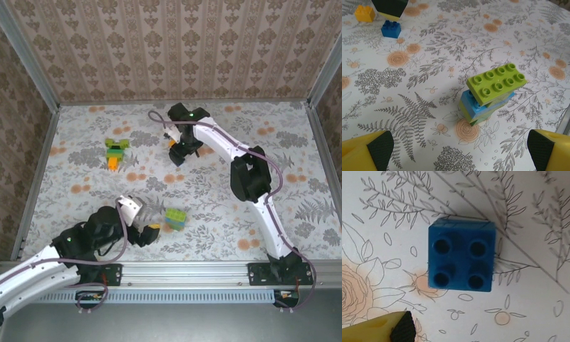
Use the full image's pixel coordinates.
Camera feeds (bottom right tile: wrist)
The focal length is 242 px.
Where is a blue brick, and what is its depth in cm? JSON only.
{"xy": [461, 254], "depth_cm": 11.3}
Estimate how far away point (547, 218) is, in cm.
12.9
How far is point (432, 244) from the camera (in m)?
0.11
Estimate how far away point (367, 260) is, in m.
0.14
